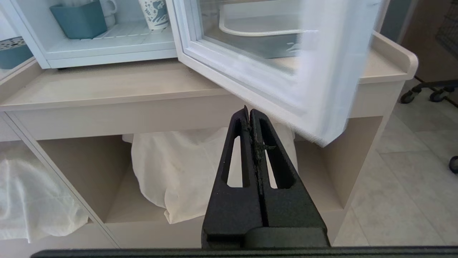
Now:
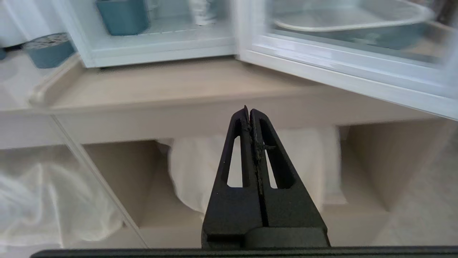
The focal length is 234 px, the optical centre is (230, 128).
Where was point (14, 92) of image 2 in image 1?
out of view
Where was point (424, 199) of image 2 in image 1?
[393, 198]
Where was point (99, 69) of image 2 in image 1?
[56, 70]
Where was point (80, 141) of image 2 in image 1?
[35, 137]
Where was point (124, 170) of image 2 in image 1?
[88, 167]
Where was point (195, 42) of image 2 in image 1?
[143, 45]
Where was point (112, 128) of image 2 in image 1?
[62, 125]
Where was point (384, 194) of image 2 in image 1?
[340, 191]
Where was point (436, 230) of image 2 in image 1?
[401, 228]
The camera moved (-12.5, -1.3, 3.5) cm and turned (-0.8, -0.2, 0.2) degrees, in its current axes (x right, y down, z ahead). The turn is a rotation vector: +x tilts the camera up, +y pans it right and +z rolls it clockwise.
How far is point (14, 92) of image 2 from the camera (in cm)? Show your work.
Match in image 1: out of view, so can't triangulate
Depth by eye ≈ 48.9 cm
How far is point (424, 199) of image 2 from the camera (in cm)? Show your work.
Match in image 1: (393, 198)
Lens distortion: small
With the camera's turn undone = (393, 198) rotated by (0.8, 0.2, -0.2) degrees = (394, 194)
Parallax in x = 394 − 424 = -30 px
Pixels from centre = 394 − 230 = 164 px
Depth = (focal length × move right − pixels from centre × move ahead) ÷ parallax = (234 × (-12.5) − 164 × 3.5) ÷ (-30) = (-2925 − 574) ÷ (-30) = -3499 ÷ (-30) = 116.6 cm
